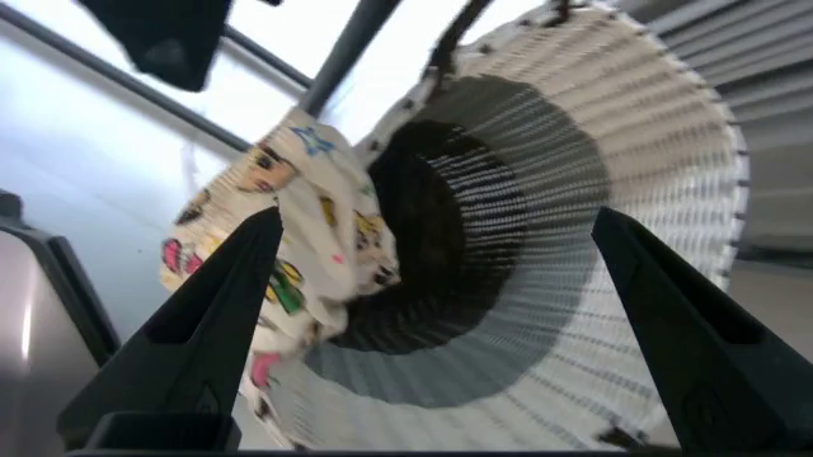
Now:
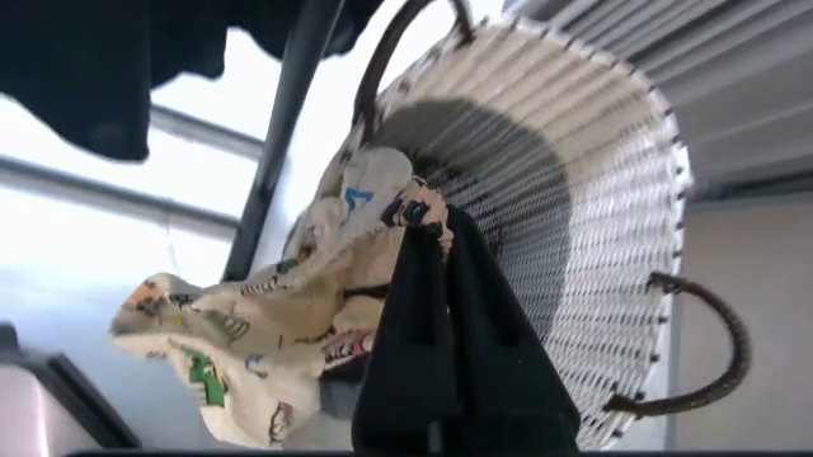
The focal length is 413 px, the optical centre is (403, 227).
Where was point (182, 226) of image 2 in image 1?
[207, 147]
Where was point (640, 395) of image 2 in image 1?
[641, 435]
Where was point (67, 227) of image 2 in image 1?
[92, 118]
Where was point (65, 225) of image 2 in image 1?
[90, 114]
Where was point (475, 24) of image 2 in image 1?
[576, 2]
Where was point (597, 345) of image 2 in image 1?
[604, 373]
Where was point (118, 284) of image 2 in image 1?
[130, 189]
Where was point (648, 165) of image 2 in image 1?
[703, 203]
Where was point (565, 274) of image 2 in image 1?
[585, 293]
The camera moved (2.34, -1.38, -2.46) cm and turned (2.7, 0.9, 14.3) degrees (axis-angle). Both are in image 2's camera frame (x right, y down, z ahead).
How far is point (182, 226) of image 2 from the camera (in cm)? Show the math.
Match in image 1: (207, 147)
Lens distortion: small
With the camera's turn undone = (207, 147) rotated by (-2.7, -0.9, -14.3) degrees = (189, 218)
Parallax in y = 218 - 226 = -8 px, too small to triangulate
Depth by eye ≈ 63.2 cm
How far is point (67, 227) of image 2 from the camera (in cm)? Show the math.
Match in image 1: (92, 118)
Lens distortion: small
With the camera's turn undone = (92, 118) rotated by (-2.7, -0.9, -14.3) degrees = (69, 218)
Parallax in y = 218 - 227 = -9 px, too small to triangulate
Depth by eye ≈ 56.9 cm
